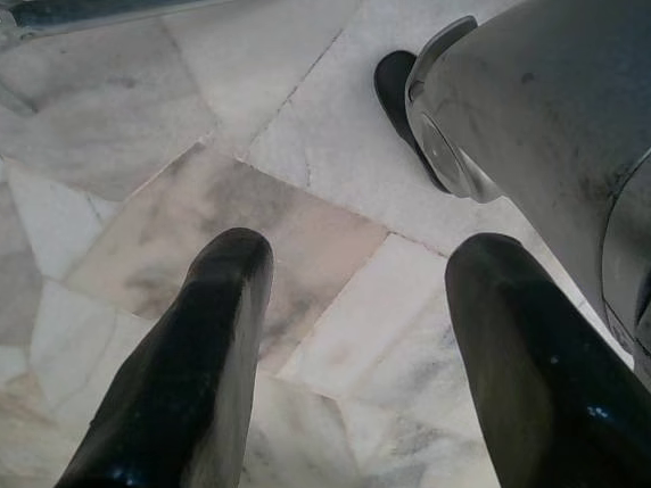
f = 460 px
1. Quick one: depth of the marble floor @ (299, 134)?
58.4 centimeters.
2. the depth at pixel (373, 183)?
Maybe 60.0 centimeters.
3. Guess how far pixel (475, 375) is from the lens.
8.9 centimeters.
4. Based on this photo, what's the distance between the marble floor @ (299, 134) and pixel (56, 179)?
I get 33.6 centimeters.
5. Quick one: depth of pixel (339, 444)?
It's 75.6 centimeters away.
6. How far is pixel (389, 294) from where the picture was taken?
Roughly 65.0 centimeters.
